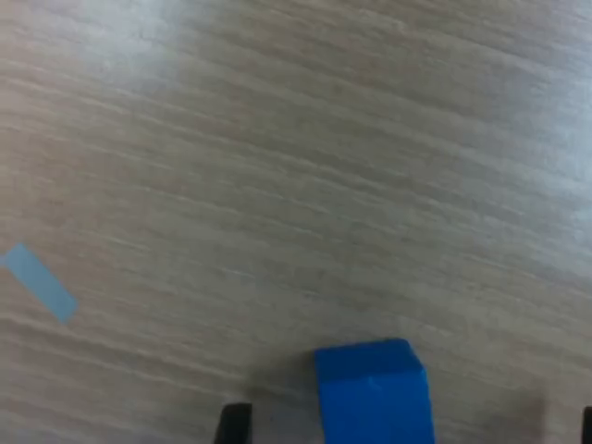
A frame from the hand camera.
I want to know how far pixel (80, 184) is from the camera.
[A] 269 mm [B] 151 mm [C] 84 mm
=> [B] 151 mm
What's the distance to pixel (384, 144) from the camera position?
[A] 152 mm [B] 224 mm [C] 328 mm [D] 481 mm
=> [A] 152 mm
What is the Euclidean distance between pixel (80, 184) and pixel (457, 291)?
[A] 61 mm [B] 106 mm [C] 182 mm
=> [B] 106 mm
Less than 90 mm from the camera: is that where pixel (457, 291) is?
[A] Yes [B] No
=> [B] No
